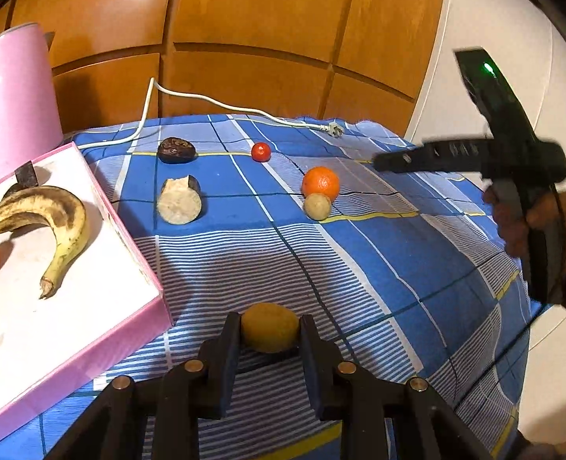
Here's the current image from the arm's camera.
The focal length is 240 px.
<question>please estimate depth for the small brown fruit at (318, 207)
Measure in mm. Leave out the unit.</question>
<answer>209</answer>
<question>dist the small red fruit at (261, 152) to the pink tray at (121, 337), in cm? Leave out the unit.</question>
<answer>26.3</answer>
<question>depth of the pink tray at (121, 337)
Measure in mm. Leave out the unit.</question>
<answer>76</answer>
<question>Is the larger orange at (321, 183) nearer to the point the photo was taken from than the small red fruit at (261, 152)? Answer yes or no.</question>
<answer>Yes</answer>
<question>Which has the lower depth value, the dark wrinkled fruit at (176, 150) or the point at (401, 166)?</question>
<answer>point at (401, 166)</answer>
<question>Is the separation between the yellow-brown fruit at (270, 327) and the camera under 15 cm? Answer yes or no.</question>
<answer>Yes</answer>
